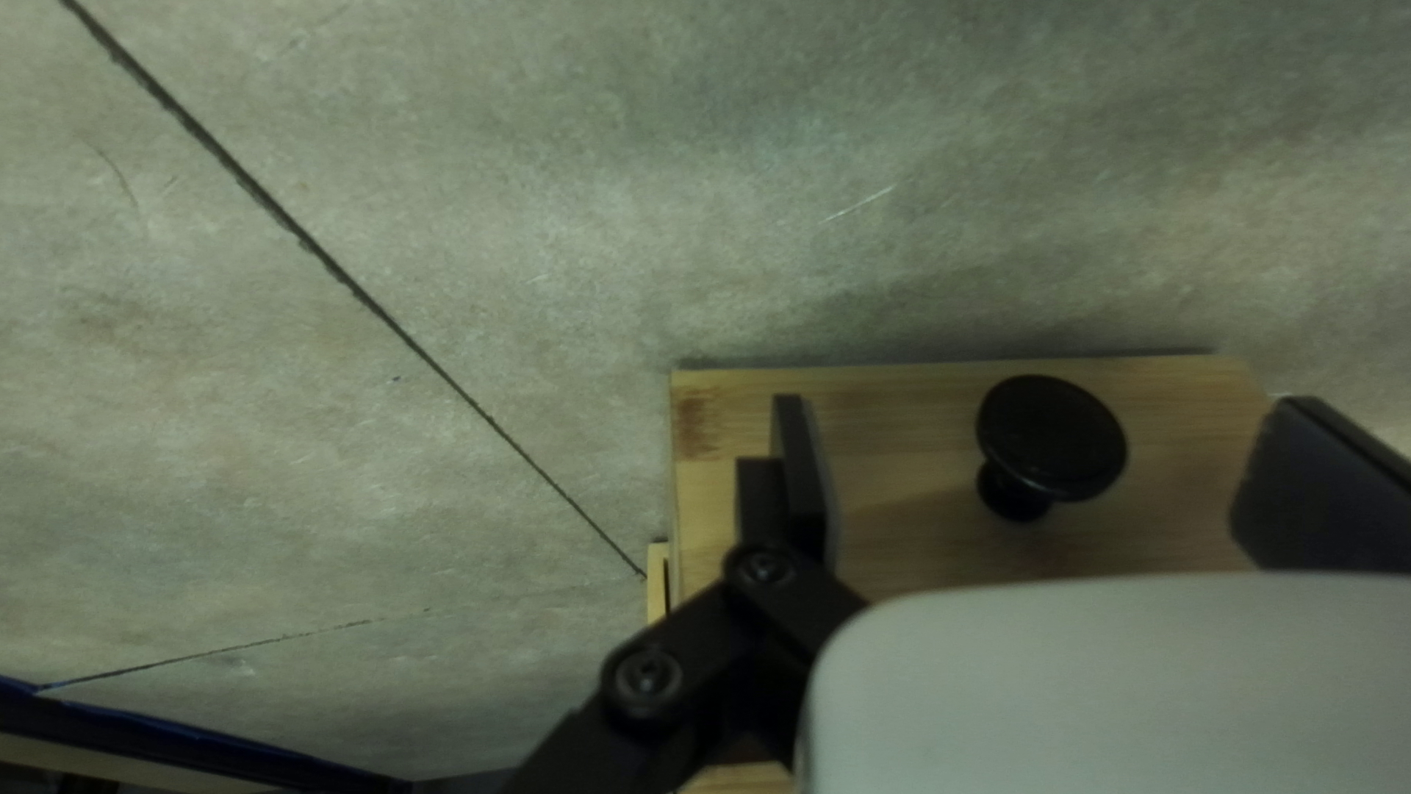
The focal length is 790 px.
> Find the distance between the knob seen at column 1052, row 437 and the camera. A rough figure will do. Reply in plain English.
The knob seen at column 1052, row 437 has a depth from the camera of 6 inches.
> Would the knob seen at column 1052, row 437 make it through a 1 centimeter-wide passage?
no
